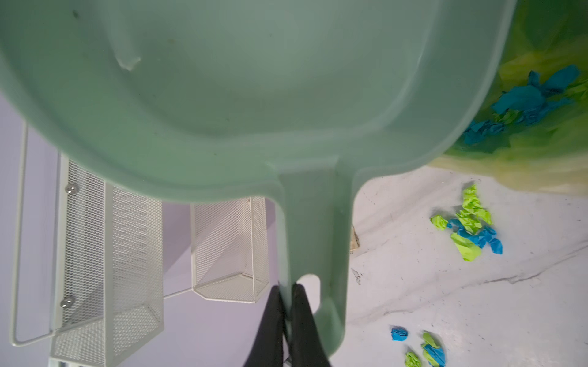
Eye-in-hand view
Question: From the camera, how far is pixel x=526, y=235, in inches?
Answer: About 9.3 inches from the camera.

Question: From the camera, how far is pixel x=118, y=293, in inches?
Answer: About 8.2 inches from the camera.

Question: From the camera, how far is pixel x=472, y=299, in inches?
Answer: About 10.6 inches from the camera.

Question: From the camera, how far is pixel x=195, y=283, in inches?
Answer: About 15.0 inches from the camera.

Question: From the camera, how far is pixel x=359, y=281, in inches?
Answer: About 15.1 inches from the camera.

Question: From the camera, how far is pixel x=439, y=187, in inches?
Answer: About 11.7 inches from the camera.

